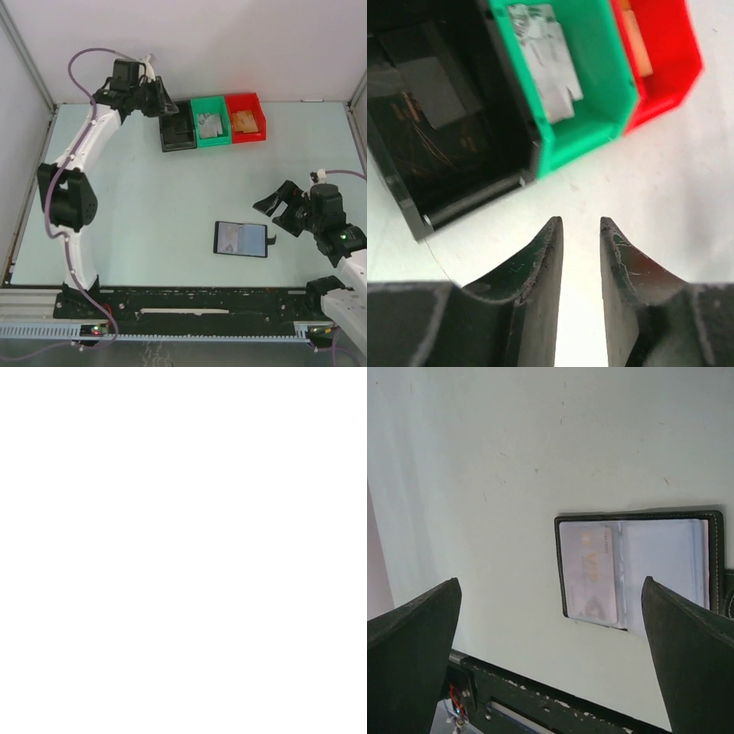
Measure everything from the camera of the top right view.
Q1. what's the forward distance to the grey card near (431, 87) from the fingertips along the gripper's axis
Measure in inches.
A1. Around 6.6 in forward.

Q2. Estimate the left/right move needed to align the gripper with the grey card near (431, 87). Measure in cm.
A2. Something like 13.2 cm to the left.

